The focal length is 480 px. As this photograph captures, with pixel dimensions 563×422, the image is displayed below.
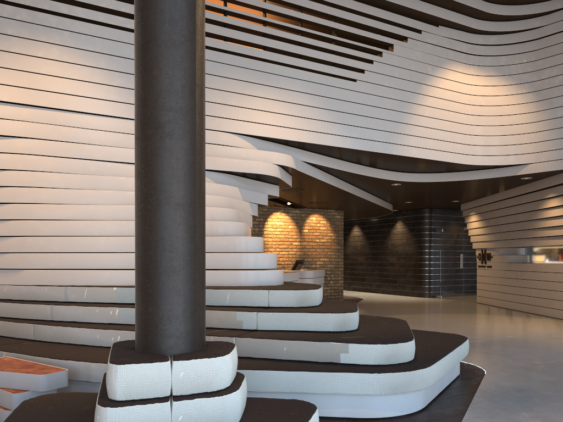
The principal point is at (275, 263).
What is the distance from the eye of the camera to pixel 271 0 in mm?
6893

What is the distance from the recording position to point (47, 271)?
5.23 metres

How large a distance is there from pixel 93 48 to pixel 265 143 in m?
2.47

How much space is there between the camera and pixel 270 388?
11.8 feet

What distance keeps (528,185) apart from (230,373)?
933cm

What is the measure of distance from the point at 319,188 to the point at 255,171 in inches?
116

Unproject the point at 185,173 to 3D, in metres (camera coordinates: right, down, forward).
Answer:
(-0.46, -0.46, 2.50)

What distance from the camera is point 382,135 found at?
775cm

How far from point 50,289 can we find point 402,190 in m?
7.91

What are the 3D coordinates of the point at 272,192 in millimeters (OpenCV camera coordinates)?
(-53, -1087, 7437)

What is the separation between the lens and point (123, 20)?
5.79 m

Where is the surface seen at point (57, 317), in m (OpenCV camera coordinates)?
(-2.21, 0.55, 4.91)

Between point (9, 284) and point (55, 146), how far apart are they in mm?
1618

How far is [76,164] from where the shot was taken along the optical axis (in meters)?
5.54

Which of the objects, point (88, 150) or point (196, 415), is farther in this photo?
point (88, 150)

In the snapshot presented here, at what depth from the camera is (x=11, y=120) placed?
5.29 m

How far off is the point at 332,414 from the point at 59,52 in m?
4.88

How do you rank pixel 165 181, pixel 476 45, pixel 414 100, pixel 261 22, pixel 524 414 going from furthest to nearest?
pixel 476 45, pixel 414 100, pixel 261 22, pixel 524 414, pixel 165 181

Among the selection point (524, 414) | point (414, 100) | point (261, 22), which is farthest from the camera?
point (414, 100)

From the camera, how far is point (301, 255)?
12934mm

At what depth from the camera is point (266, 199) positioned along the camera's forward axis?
7.21 metres

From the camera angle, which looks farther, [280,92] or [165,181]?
[280,92]
